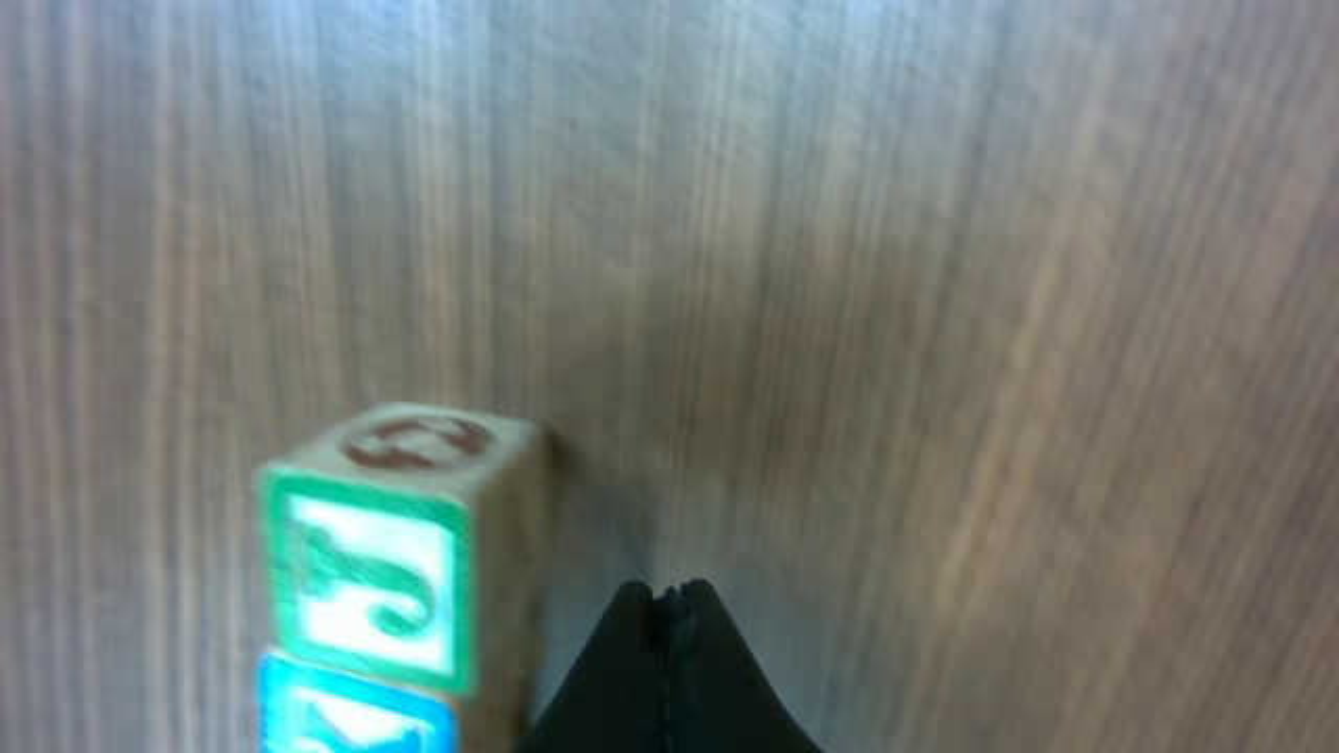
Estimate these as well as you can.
[request] What's the z-distance of the green-faced cube located at [406, 498] from the camera?
A. 4.7 centimeters
B. 8.6 centimeters
C. 15.5 centimeters
[reply] B.
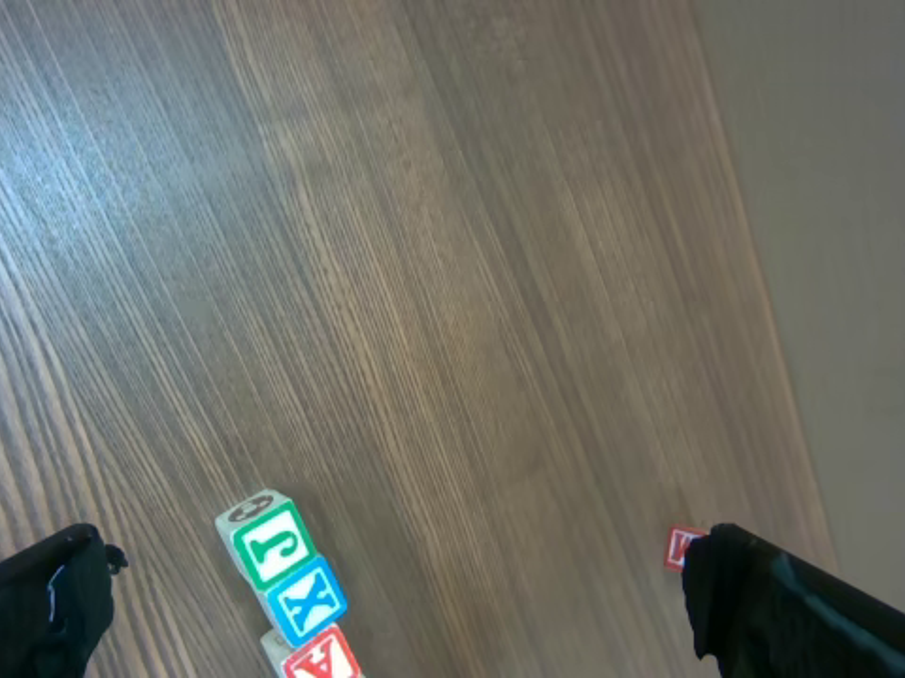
[request] What's the z-distance of the green-faced cube located at [263, 530] from the camera?
A. 2.7 centimeters
B. 12.2 centimeters
C. 25.8 centimeters
D. 5.8 centimeters
[reply] C.
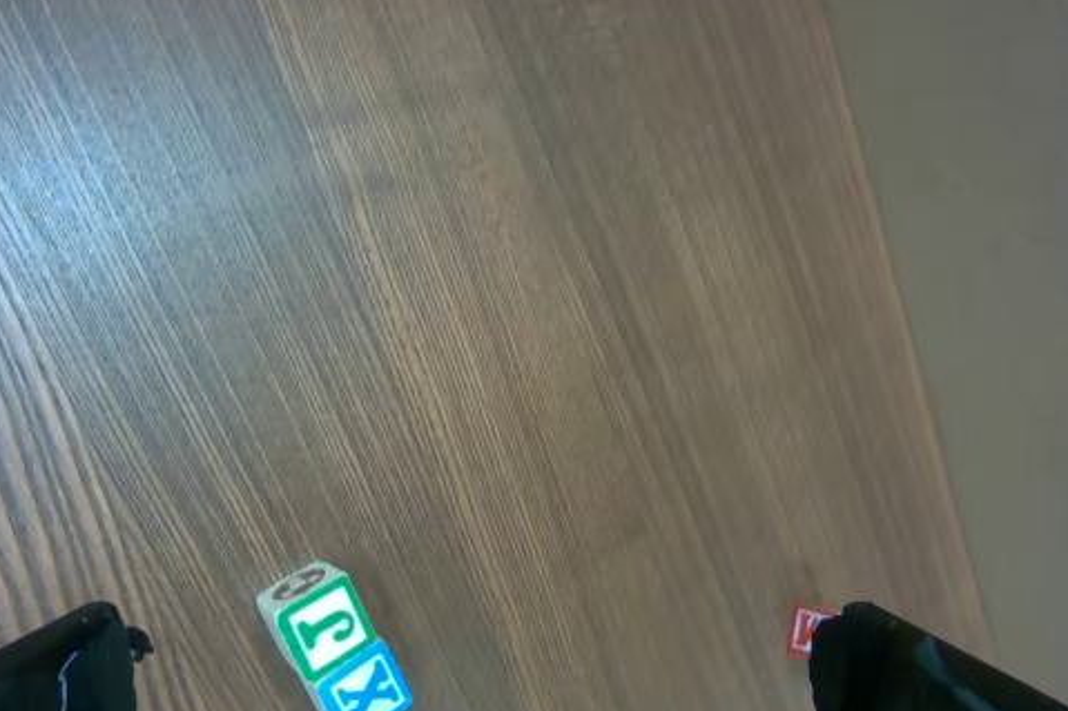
[request] What's the z-distance of the green-faced cube located at [313, 609] from the camera?
A. 25.8 centimeters
B. 11.3 centimeters
C. 17.1 centimeters
[reply] A.
